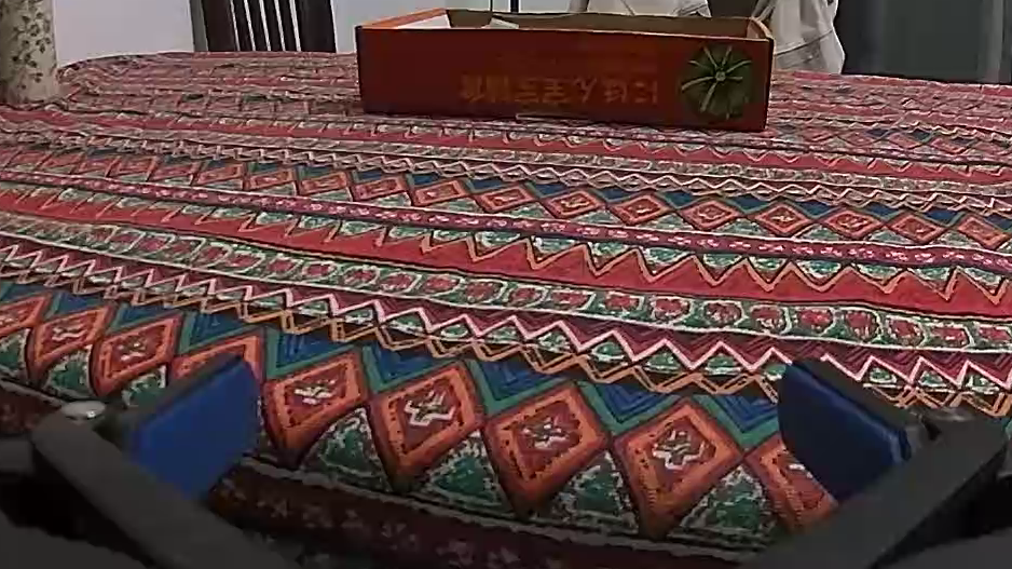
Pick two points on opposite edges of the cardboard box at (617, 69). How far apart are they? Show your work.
Real span ≈ 32.6 cm
Edge pixels: (358, 61), (769, 75)
Span in pixels = sqrt((769 - 358)^2 + (75 - 61)^2) = 411 px
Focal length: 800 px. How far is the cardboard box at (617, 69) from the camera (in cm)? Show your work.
Distance = focal length * real span / span in pixels = 800 * 32.6 / 411 = 63.5 cm
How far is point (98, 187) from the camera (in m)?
0.441
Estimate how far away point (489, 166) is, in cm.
49.3
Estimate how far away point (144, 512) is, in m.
0.066
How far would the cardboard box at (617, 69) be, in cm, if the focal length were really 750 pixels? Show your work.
Distance = focal length * real span / span in pixels = 750 * 32.6 / 411 = 59.5 cm
